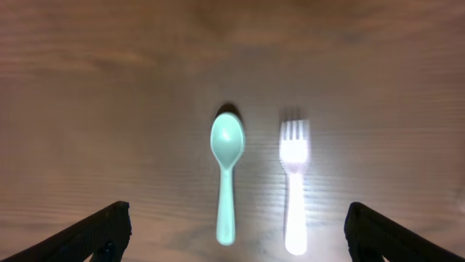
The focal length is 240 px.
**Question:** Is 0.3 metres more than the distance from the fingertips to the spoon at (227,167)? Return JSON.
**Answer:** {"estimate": true}

